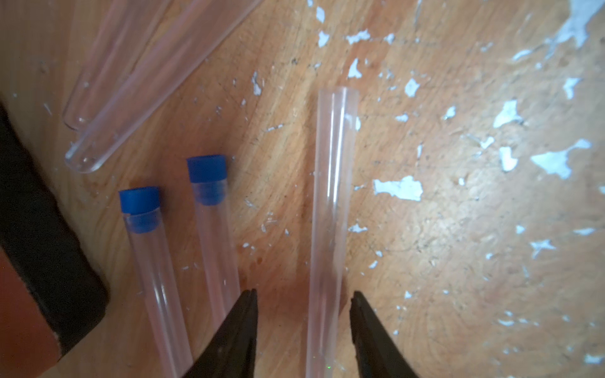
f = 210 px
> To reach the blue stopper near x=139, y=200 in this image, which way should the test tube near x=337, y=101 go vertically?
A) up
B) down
B)
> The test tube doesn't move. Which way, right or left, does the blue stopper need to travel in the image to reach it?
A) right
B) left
A)
